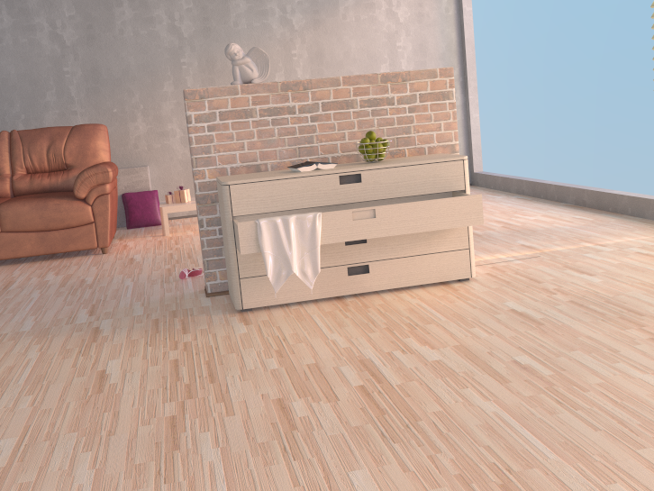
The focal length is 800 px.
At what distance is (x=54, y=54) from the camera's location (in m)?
7.21

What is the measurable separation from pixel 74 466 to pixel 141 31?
19.1 ft

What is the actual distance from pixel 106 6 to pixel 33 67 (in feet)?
2.80

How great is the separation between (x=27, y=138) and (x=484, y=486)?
547 cm

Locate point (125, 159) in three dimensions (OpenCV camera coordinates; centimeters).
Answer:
(-188, -81, 747)

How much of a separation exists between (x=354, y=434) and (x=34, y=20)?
6157 mm

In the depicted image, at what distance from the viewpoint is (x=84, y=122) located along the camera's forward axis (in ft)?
24.1

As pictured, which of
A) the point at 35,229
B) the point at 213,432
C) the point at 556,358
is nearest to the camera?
the point at 213,432

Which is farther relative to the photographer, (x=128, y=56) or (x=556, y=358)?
(x=128, y=56)

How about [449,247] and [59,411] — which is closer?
[59,411]

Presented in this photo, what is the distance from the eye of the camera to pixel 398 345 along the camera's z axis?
2.99m

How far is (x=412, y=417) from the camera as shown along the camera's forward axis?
2293mm

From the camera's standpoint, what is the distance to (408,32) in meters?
7.82

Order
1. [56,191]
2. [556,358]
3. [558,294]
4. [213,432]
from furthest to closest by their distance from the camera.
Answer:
[56,191], [558,294], [556,358], [213,432]

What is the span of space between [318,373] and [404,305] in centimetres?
90

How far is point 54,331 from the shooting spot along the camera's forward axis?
371cm

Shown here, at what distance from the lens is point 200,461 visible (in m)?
2.14

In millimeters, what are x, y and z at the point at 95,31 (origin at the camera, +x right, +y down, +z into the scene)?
(-2105, -1946, 7251)

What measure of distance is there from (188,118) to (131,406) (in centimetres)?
178

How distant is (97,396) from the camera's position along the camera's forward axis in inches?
108

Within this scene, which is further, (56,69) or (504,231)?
(56,69)

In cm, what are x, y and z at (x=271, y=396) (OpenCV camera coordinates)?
(-18, 48, 257)

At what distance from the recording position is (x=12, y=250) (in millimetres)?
5718
